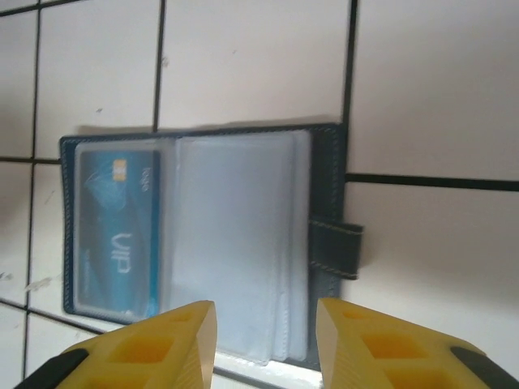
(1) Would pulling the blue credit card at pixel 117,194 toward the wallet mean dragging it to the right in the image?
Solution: Yes.
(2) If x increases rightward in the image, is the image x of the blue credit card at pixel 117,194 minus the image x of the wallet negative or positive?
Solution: Negative.
